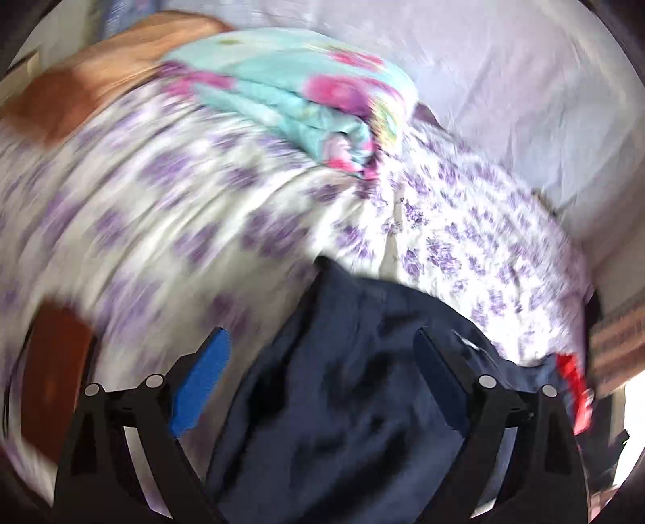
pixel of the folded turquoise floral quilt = (306, 105)
